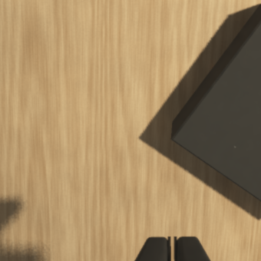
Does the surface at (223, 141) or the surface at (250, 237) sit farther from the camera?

The surface at (250, 237)

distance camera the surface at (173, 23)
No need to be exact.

Roughly 253 mm

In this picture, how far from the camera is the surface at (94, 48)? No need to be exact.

Roughly 261 mm

